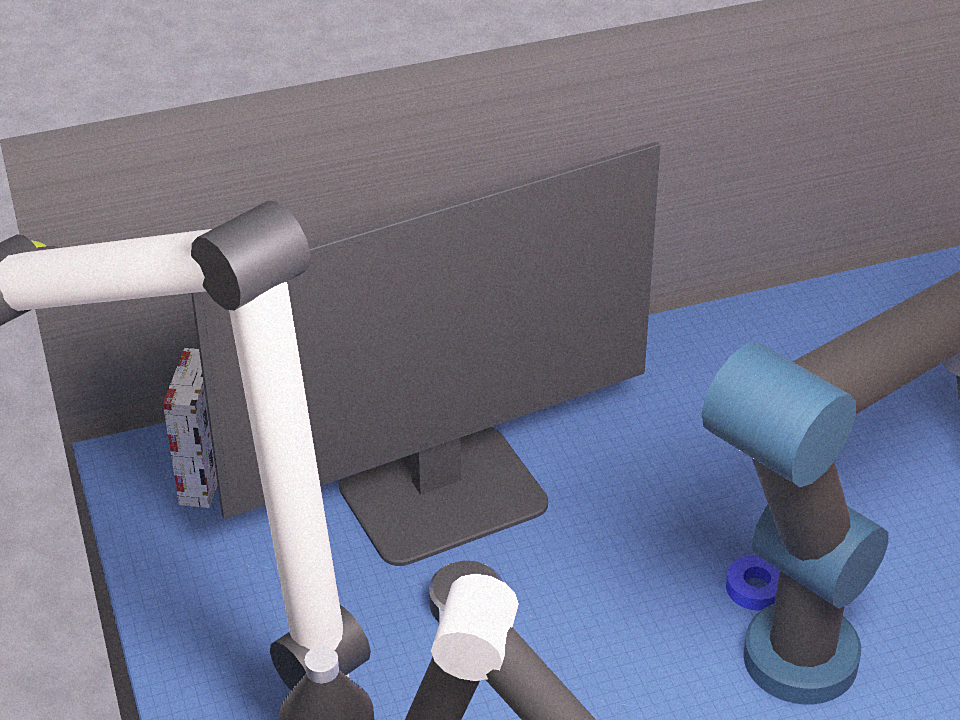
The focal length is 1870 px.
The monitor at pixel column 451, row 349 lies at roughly seven feet from the camera.
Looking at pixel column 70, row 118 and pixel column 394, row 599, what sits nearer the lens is pixel column 394, row 599.
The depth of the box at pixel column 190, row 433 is seven feet.
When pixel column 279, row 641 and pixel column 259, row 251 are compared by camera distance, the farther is pixel column 279, row 641.
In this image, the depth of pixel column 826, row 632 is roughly seven feet.
